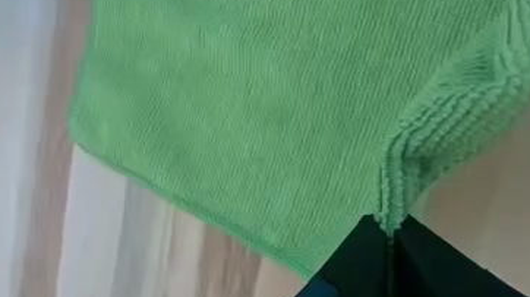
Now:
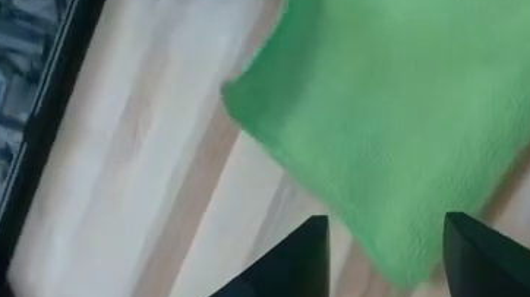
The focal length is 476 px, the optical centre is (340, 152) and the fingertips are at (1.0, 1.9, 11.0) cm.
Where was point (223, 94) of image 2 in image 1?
[44, 109]
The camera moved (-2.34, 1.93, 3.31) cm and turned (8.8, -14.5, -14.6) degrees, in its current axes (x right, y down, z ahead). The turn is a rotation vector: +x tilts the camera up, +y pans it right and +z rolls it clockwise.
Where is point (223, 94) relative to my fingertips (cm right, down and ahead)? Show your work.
Same point in image 1: (44, 109)
Lens distortion: small
Corrected for the turn = (44, 109) rotated by (-8.8, 14.5, 14.6) degrees = (201, 132)
Disparity in y = 132 - 94 = 38 px
Pixels from centre = 132 - 152 = -20 px
Depth = (focal length * move down - pixels from centre * move ahead) / disparity = (476 * 1.93 - (-20) * 3.31) / 38 = (918.68 - (-66.2)) / 38 = 984.88 / 38 = 25.9 cm
Right of the camera = (x - centre x) * depth / focal length = (223 - 340) * 25.9 / 476 = -6.4 cm
Down from the camera = (y - centre y) * depth / focal length = (94 - 152) * 25.9 / 476 = -3.2 cm
From the fingertips = (right, down, depth) - fingertips = (-6.4, -3.2, 25.9) - (1.0, 1.9, 11.0) = (-7.4, -5.1, 14.9) cm
Would closing now pinch that exact spot? no
